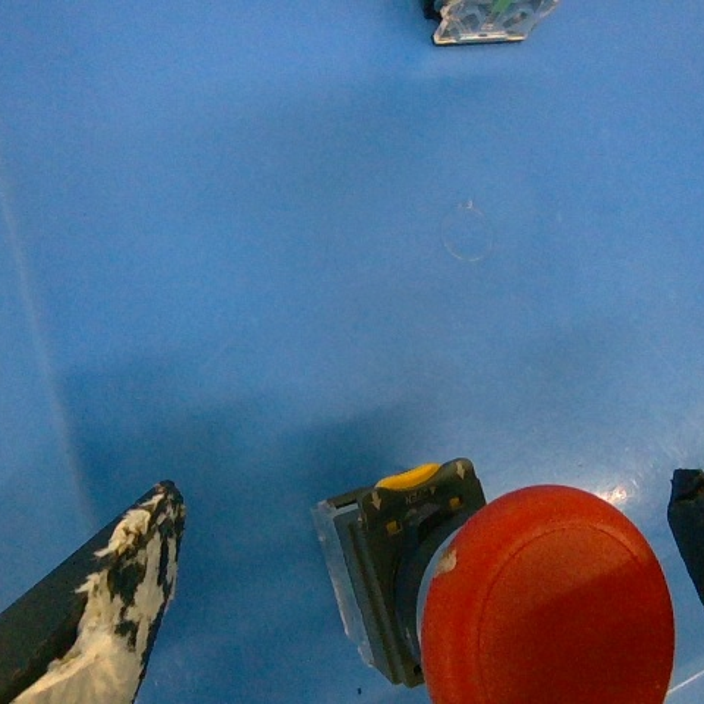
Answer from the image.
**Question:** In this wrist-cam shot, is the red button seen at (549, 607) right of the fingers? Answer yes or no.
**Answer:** Yes.

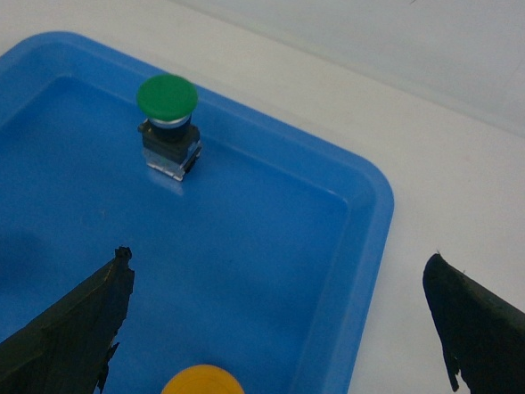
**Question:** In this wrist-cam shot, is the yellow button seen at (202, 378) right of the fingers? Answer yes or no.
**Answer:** No.

